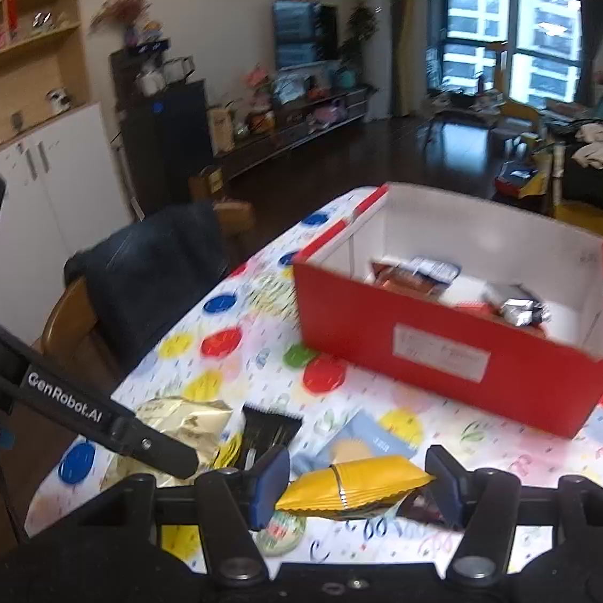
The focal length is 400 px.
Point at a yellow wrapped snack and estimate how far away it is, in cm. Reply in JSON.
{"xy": [354, 484], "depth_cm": 12.7}
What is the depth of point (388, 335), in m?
0.336
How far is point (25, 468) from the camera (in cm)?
105.9
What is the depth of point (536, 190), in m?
1.856
